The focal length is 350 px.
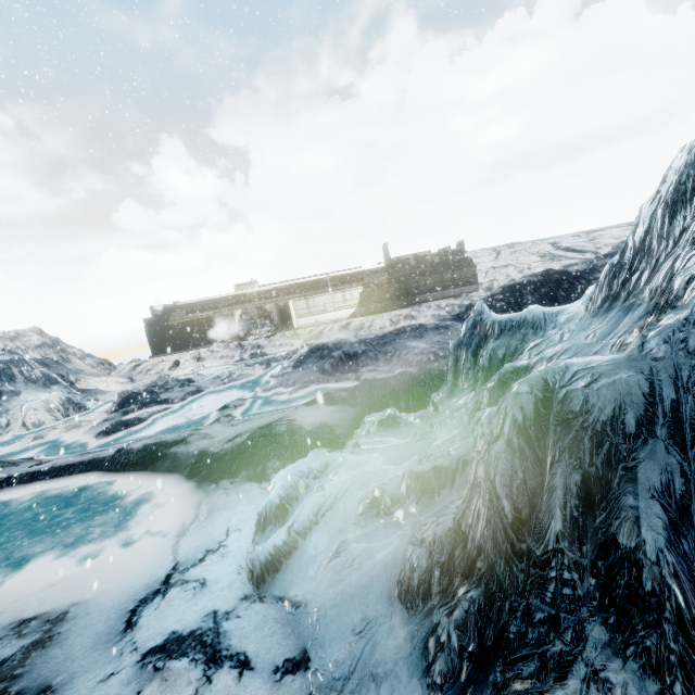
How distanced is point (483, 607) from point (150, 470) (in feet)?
34.5

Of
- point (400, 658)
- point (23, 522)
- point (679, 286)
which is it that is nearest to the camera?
point (679, 286)

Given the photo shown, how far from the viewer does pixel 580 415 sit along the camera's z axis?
2.51 meters

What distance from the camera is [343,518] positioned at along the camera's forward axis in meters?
5.73

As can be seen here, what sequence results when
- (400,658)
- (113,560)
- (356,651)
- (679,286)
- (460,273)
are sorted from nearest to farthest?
1. (679,286)
2. (400,658)
3. (356,651)
4. (113,560)
5. (460,273)

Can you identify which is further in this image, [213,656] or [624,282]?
[624,282]

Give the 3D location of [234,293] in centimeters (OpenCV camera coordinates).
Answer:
(-1176, -557, 3600)

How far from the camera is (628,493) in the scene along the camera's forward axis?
2.13 metres

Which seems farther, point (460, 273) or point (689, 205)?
point (460, 273)

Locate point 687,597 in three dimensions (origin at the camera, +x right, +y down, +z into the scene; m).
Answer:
(1.75, 1.29, 1.79)

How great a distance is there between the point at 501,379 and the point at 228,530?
19.3 feet

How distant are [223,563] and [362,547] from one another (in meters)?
2.71

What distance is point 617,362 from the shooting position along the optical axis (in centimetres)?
265

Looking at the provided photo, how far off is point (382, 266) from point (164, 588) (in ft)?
110

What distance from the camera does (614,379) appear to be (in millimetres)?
2488

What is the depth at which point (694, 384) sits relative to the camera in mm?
2236

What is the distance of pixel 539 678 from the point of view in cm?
223

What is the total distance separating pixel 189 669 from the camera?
4031mm

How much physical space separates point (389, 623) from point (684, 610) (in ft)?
9.57

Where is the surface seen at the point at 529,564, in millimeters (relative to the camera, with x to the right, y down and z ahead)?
(1301, 1550, 2486)

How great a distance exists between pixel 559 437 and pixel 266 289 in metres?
35.2

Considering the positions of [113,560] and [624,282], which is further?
[113,560]

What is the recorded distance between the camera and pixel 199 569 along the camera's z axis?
19.4 feet
